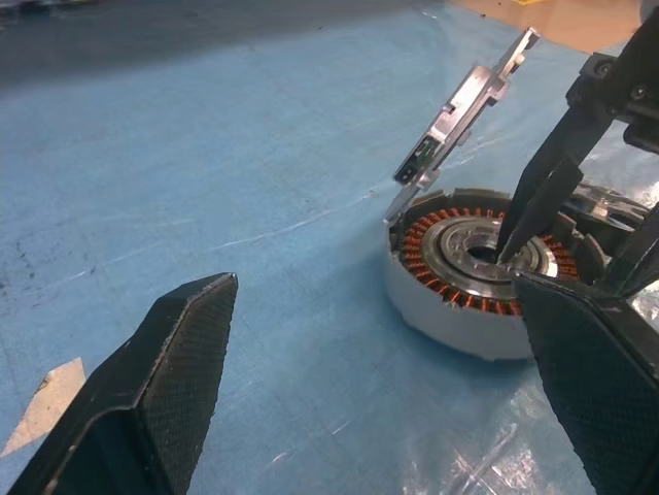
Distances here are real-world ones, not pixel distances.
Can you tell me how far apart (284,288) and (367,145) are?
0.144m

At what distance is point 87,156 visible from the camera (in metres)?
0.269

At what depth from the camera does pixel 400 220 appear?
7.51 inches

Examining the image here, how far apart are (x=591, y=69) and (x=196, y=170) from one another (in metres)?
0.219

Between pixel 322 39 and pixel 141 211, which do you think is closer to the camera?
pixel 141 211

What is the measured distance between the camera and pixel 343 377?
0.549 feet

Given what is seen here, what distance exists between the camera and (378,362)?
6.81 inches

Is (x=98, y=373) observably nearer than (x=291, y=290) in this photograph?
Yes

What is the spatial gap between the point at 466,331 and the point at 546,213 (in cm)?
5.8

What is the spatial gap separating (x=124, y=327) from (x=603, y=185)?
0.308 m

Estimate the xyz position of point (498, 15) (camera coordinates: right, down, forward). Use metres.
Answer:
(0.234, -0.333, 0.552)

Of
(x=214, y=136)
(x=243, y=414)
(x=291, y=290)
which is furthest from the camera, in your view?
(x=214, y=136)

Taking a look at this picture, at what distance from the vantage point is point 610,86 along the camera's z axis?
0.140 metres

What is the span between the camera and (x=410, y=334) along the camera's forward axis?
0.601ft

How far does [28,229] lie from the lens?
0.219m

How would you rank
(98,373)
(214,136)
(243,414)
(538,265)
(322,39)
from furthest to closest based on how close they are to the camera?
(322,39), (214,136), (538,265), (243,414), (98,373)

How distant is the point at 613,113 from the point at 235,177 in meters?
0.200

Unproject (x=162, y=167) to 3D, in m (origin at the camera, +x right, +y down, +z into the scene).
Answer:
(-0.111, -0.058, 0.265)

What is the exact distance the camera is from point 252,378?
0.165m

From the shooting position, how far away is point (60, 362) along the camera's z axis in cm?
16.6

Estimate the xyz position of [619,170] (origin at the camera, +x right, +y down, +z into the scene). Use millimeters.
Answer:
(210, -62, 291)

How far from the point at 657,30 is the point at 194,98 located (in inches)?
12.10

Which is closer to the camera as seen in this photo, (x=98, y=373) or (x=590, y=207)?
(x=98, y=373)
